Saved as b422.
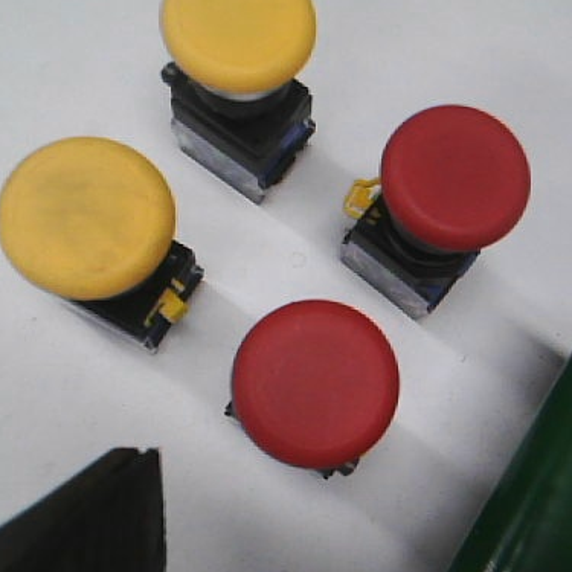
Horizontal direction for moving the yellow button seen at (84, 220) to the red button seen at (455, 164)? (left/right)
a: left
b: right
b
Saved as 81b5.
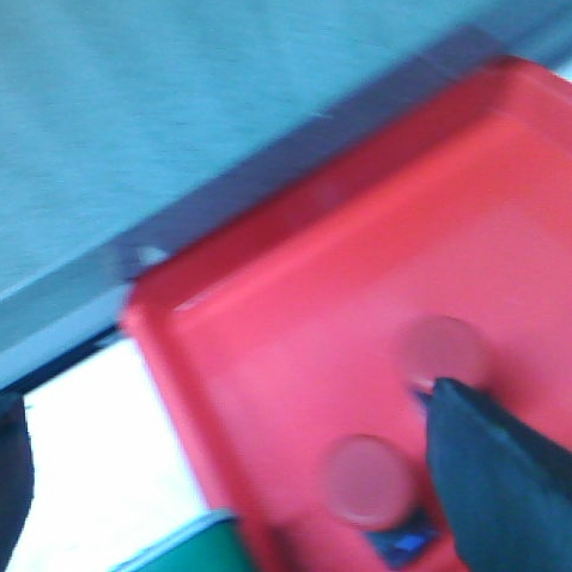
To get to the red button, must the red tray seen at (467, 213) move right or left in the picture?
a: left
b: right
a
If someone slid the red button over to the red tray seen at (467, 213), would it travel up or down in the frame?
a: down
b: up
b
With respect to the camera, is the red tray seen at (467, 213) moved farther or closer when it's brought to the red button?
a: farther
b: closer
b
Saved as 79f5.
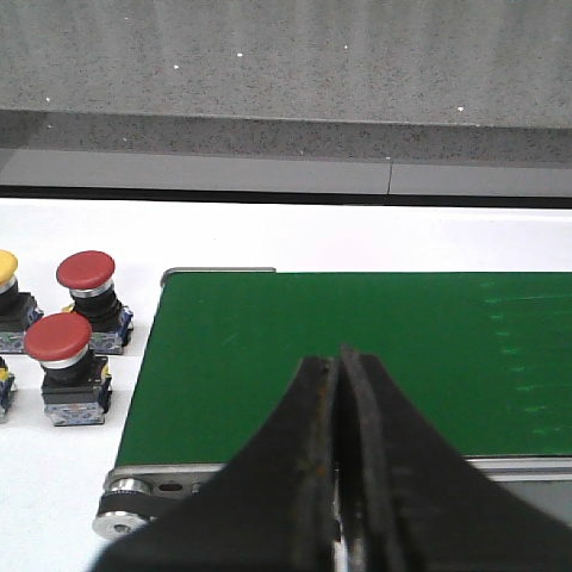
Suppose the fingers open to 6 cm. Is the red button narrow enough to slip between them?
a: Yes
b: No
a
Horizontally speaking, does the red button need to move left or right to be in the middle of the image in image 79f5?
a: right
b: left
a
